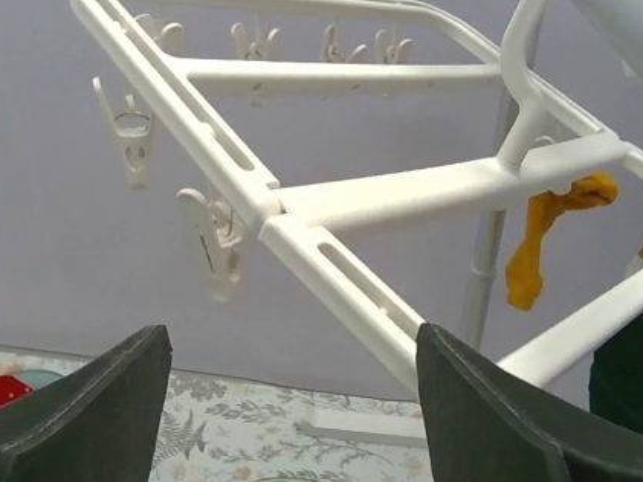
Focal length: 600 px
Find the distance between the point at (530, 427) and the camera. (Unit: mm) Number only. 83
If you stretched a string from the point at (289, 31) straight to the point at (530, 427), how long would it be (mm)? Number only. 560
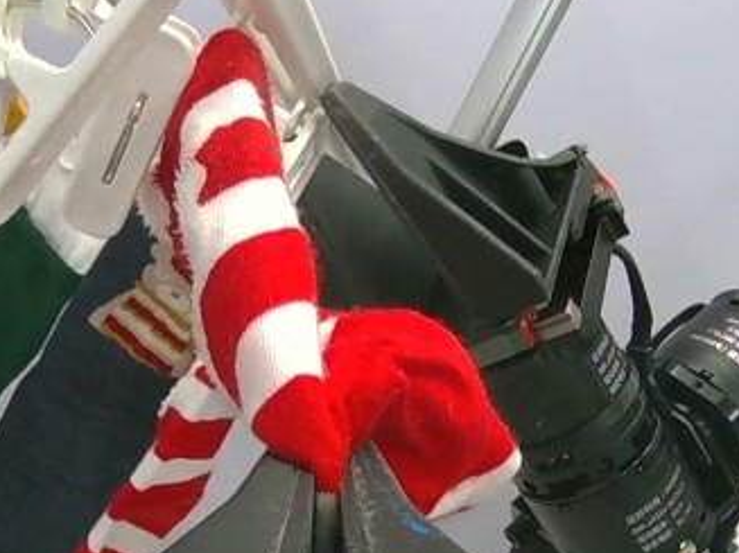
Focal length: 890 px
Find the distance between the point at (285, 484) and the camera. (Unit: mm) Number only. 112
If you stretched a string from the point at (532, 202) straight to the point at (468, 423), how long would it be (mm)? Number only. 151
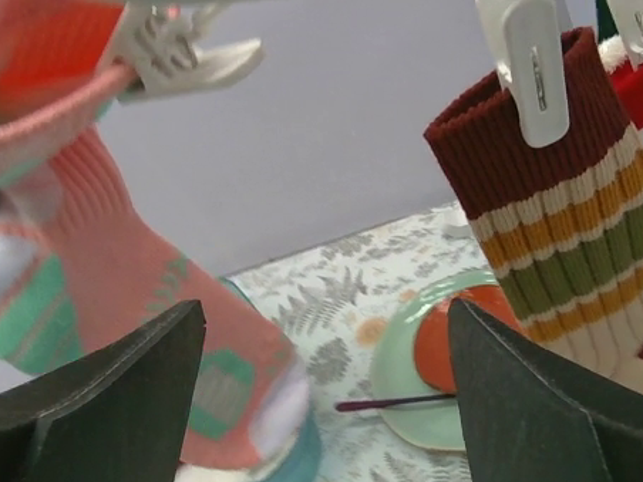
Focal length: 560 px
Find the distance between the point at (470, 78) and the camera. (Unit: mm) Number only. 626
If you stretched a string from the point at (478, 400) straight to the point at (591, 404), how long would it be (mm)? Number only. 42
